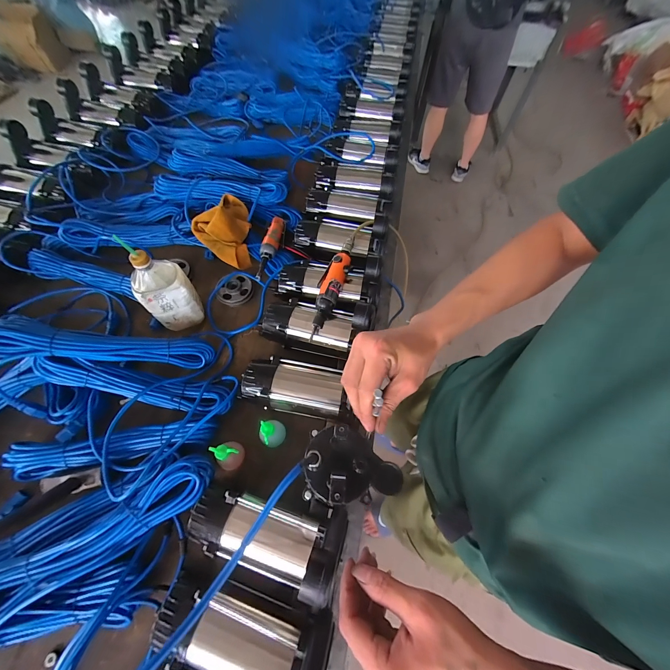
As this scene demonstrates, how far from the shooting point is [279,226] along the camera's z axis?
2.508 ft

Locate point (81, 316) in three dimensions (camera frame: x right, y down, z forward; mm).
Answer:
(-603, -44, 688)

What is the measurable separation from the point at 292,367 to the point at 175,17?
6.198 ft

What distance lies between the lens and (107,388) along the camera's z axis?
56.1 centimetres

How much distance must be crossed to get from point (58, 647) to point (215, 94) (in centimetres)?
161.0

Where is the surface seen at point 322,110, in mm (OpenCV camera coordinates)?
(-49, -860, 1107)

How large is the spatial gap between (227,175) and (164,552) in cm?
92.6

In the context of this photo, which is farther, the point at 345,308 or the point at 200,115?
the point at 200,115

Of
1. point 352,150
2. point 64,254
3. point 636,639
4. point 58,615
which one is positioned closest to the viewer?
point 636,639

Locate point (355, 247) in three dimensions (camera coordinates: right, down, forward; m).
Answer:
(0.053, -0.221, 0.730)

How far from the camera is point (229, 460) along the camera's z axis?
536mm

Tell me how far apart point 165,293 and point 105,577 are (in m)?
0.48

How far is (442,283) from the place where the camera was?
1895 mm

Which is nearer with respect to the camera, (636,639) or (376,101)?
(636,639)

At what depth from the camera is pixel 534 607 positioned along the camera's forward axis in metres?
0.29

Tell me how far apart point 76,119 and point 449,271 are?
1.91 metres

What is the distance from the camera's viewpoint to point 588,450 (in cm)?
22.7

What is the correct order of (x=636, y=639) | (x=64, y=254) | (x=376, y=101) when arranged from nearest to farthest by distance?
1. (x=636, y=639)
2. (x=64, y=254)
3. (x=376, y=101)

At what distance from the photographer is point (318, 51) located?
130.2 cm

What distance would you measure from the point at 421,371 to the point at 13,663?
0.72 meters

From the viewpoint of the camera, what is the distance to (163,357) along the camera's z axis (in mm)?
590

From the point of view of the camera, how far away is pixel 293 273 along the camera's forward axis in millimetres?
662
